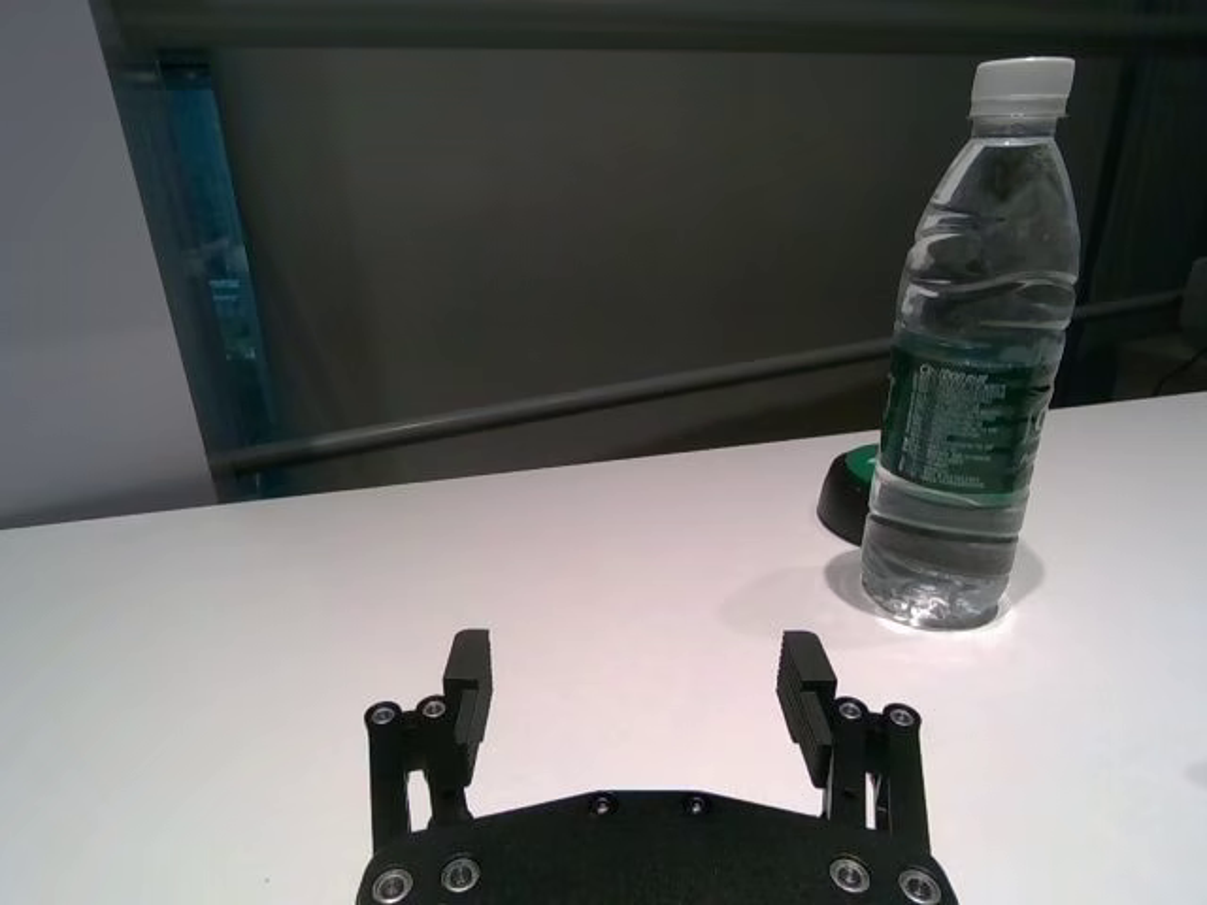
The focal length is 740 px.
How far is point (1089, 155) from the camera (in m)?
1.024
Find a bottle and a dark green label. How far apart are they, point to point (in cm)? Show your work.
Bottle: pixel (991, 263), depth ≈ 25.8 cm
Dark green label: pixel (962, 423), depth ≈ 27.6 cm
Gap in the image plane ≈ 5.6 cm
Depth gap = 27.6 - 25.8 = 1.8 cm
Distance = √(gap in the image plane² + depth gap²) = √(5.6² + 1.8²) = 5.9 cm
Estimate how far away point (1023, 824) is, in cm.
22.6
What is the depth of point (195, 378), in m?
0.481
